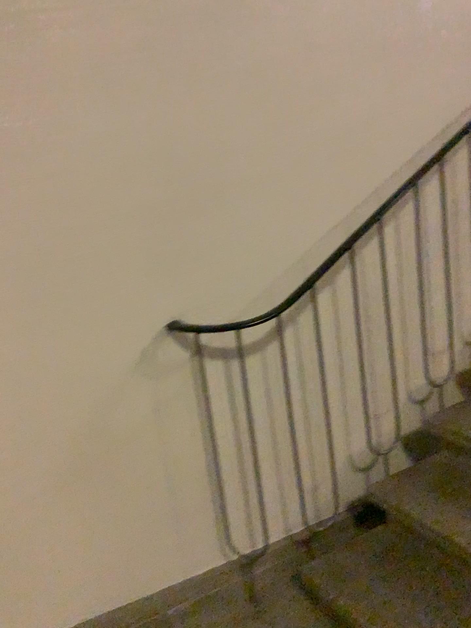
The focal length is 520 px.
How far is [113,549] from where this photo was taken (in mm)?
1798

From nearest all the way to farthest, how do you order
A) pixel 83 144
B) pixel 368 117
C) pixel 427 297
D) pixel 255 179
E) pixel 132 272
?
pixel 83 144 → pixel 132 272 → pixel 255 179 → pixel 368 117 → pixel 427 297

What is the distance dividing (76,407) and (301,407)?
85cm

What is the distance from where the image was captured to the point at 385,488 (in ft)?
6.10

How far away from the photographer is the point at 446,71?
210cm

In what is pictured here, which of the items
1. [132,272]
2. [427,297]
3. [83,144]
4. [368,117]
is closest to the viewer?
[83,144]

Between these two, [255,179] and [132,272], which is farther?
[255,179]

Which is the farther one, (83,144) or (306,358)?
(306,358)

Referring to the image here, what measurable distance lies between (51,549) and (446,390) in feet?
5.67

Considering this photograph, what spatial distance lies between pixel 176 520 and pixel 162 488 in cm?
14

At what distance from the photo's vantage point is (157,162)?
1.67 metres

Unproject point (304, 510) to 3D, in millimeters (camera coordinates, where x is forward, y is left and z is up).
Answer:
(2010, -269, -782)

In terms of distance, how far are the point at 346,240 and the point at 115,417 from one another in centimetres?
107

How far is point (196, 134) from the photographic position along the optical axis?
5.63ft

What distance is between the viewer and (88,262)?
1.63m

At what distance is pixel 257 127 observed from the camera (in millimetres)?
1798

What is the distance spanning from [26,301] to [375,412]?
144cm

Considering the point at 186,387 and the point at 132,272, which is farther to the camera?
the point at 186,387

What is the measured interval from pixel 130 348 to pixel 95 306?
0.59 feet

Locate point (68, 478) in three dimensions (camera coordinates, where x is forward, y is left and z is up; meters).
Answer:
(1.70, 0.54, -0.56)

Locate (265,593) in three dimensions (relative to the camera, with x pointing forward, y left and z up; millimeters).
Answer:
(1859, -109, -1020)

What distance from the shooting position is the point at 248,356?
74.9 inches

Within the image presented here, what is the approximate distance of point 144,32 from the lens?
1600 millimetres
